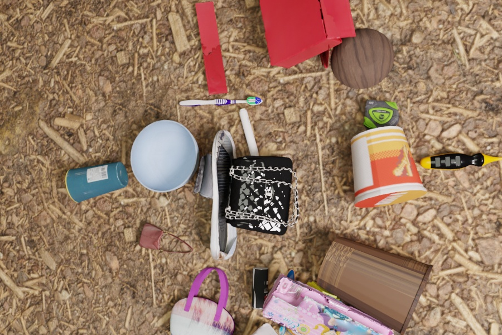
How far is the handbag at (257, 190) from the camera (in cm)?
98.2
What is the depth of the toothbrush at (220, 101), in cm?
108.6
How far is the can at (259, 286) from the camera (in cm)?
103.1
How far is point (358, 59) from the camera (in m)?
0.969
